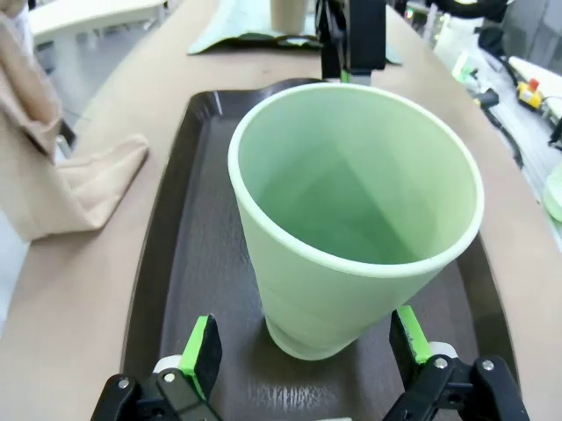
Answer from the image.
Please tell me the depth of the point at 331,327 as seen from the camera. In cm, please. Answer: 12.1
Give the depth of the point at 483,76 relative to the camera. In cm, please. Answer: 76.4
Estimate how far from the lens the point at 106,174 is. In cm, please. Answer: 29.7
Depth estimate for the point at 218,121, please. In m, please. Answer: 0.354
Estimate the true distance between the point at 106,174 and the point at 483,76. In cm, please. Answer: 100.8
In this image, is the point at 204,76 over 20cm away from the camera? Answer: Yes
